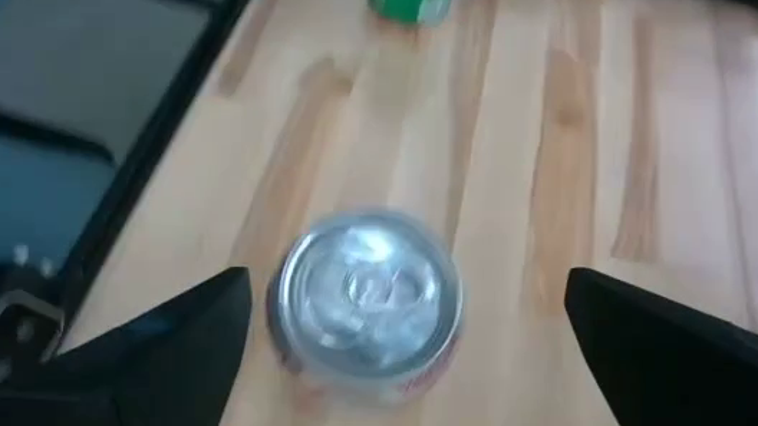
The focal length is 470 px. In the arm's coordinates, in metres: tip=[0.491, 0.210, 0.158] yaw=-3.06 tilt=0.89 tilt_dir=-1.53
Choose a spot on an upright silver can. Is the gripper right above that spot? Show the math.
Upright silver can: pixel (368, 303)
Spot straight below the gripper: (406, 332)
Error right in the picture ≈ -0.010 m
Error up in the picture ≈ 0.008 m
Picture right, in the arm's axes = (cos(yaw), sin(yaw)) = (cos(-3.06), sin(-3.06)) = (-0.997, -0.082)
Picture up, in the arm's axes = (-sin(yaw), cos(yaw)) = (0.082, -0.997)
Move = error right × picture right + error up × picture up = -0.010 × (-0.997, -0.082) + 0.008 × (0.082, -0.997) = (0.011, -0.007) m
Goal = tip + move = (0.491, 0.210) + (0.011, -0.007) = (0.502, 0.203) m
Length of the move = √(0.011² + (-0.007)²) = 0.013 m
Lined up (within 0.02 m)? 0.013 < 0.02, so yes
